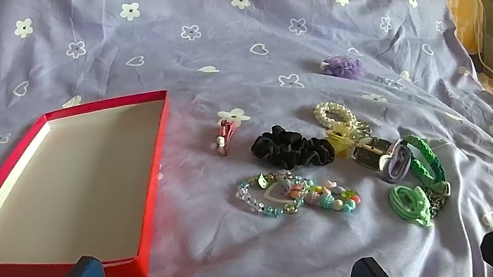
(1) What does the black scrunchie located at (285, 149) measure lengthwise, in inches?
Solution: 3.4 inches
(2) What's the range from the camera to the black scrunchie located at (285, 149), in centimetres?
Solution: 30.3 centimetres
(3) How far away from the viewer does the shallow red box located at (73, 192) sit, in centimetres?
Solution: 28.8 centimetres
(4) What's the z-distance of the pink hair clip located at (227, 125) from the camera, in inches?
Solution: 13.9 inches
